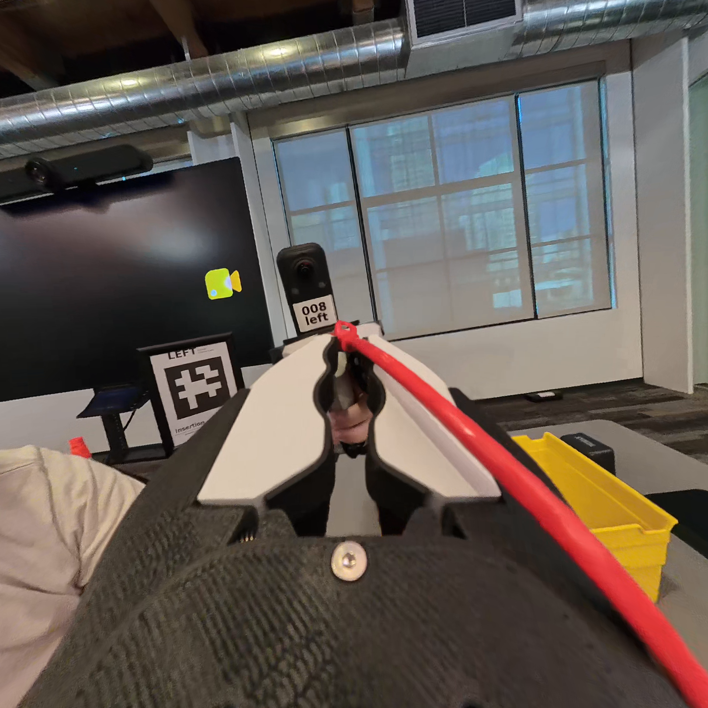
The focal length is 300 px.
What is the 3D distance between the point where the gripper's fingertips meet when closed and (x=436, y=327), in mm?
2946

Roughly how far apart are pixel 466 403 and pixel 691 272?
3.56m

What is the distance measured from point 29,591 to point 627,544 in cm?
57.6

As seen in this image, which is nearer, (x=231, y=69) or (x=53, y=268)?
(x=53, y=268)

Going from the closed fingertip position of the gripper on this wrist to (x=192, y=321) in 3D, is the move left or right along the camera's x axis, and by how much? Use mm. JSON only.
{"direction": "left", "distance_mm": 809}

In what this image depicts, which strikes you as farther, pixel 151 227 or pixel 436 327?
pixel 436 327

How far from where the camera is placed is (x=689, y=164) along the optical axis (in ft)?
7.39

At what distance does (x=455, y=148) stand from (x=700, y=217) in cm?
209.2

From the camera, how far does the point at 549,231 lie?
2.81 m

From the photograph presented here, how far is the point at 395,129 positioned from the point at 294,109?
0.93m

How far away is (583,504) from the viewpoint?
41.2cm

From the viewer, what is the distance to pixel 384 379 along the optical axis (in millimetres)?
99

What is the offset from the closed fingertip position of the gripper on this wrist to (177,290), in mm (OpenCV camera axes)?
(-868, -308, 1323)

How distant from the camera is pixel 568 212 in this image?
9.132 feet

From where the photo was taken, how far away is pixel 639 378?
2947 mm

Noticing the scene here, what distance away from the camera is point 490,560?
5.0cm

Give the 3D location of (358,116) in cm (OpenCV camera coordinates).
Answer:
(3.8, -213.8, 267.2)

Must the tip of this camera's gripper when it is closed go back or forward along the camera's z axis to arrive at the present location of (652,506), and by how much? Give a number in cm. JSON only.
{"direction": "forward", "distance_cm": 16.2}

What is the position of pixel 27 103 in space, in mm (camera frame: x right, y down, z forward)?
(-2217, -1703, 2019)

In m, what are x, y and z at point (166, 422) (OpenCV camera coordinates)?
(-0.519, 0.189, 0.822)

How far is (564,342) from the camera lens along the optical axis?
2863 mm

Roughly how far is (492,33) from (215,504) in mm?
2822

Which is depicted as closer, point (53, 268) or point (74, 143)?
point (53, 268)

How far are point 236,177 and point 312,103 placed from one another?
1896 millimetres

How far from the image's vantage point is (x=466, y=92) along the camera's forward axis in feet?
8.57

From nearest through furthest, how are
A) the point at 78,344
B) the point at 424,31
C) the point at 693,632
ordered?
the point at 693,632, the point at 78,344, the point at 424,31

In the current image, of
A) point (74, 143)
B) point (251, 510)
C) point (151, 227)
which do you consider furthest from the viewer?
point (74, 143)
